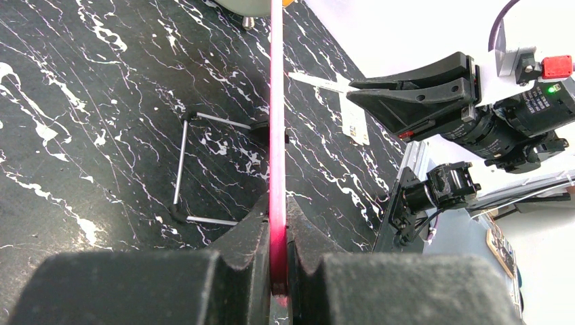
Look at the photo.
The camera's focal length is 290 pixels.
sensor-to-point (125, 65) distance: 377 millimetres
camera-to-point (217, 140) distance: 418 millimetres
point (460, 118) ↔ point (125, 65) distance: 404 millimetres
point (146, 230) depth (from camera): 317 millimetres
